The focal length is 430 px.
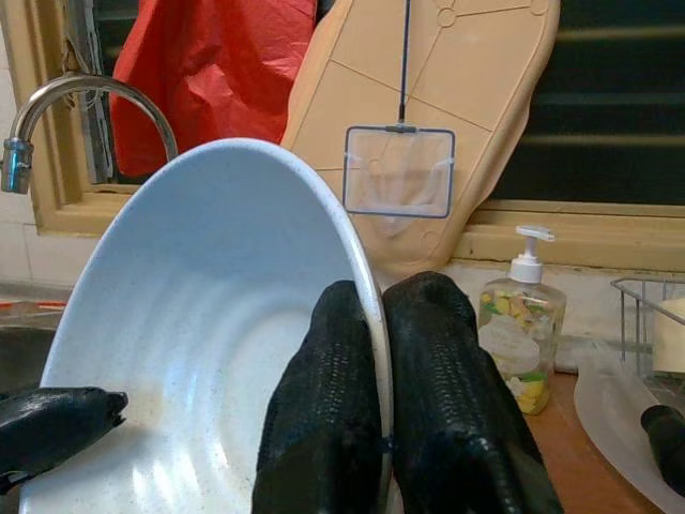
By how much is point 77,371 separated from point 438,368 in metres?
0.178

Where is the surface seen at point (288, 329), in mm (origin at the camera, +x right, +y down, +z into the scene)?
(-21, 31, 170)

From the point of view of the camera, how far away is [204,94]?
593 millimetres

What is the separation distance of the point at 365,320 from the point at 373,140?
1.468 ft

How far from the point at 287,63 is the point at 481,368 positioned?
22.05 inches

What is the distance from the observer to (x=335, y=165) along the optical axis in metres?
0.545

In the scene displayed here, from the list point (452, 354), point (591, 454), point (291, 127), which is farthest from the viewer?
point (291, 127)

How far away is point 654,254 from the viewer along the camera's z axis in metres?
0.500

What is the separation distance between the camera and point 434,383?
6.0 centimetres

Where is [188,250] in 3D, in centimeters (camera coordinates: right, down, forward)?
(-6.5, -0.1, 18.2)

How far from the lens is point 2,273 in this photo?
0.733m

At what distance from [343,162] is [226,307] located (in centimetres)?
38.2

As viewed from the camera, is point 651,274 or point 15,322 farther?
point 15,322

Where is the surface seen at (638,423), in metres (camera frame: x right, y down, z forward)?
(0.258, 0.150, 0.376)

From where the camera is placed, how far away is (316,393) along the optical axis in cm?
6.1

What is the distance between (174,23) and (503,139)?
1.459ft

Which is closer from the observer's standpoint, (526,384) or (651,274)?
(526,384)

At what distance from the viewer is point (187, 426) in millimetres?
180

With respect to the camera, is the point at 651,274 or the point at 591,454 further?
the point at 651,274

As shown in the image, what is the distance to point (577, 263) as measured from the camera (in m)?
0.518

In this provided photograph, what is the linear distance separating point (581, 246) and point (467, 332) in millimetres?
520

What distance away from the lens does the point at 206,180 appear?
6.09 inches

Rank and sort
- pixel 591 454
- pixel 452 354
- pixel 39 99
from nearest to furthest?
pixel 452 354 → pixel 591 454 → pixel 39 99
